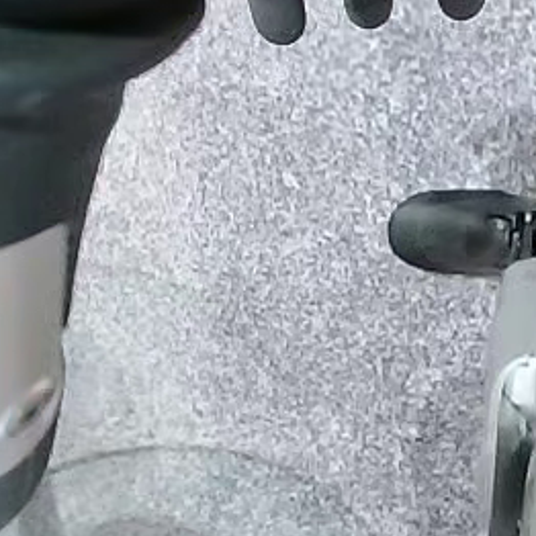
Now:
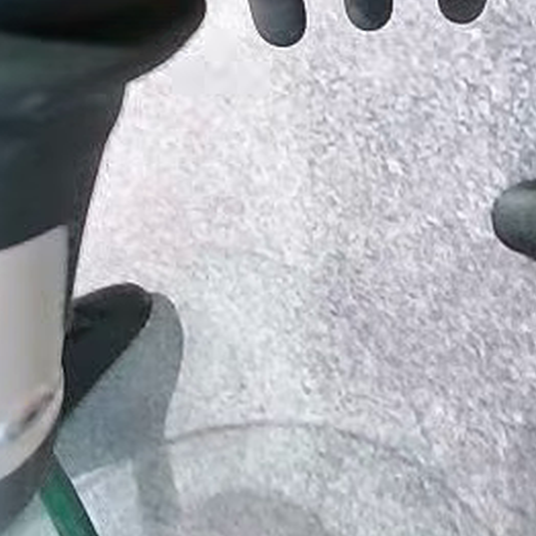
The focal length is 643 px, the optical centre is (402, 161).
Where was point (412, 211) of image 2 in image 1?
[308, 226]
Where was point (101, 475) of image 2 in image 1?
out of view
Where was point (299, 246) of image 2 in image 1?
[189, 264]
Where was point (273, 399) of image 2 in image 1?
[162, 424]
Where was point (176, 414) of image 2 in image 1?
[59, 442]
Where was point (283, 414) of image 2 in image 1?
[173, 438]
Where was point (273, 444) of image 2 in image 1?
[163, 469]
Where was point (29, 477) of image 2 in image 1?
on the gripper
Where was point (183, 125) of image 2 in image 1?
hidden
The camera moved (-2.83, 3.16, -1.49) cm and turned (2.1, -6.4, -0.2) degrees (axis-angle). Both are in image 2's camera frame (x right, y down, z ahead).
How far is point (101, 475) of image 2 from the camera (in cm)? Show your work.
Same point in image 1: out of view, so can't triangulate
Depth ≈ 67.4 cm
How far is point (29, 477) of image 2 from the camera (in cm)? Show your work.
Same point in image 1: it moves with the camera, so can't triangulate
Depth ≈ 6.1 cm
